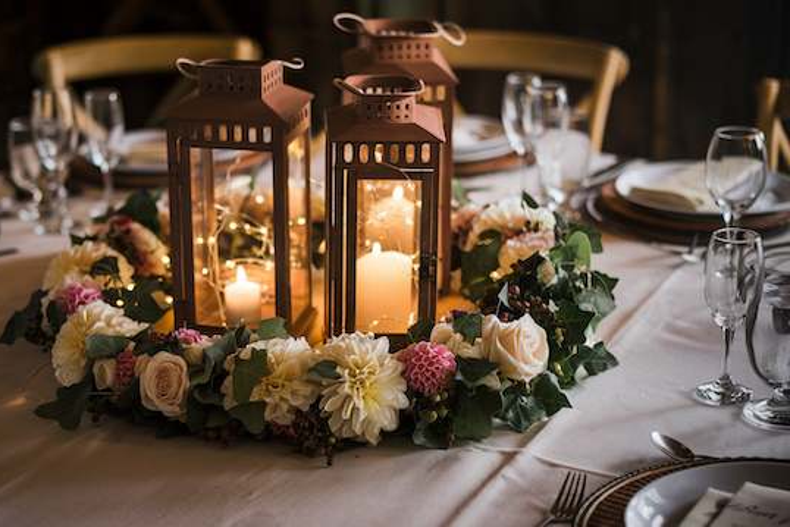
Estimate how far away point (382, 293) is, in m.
1.479
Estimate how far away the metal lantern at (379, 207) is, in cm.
145.6
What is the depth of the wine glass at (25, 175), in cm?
210.5
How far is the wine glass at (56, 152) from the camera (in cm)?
210.7
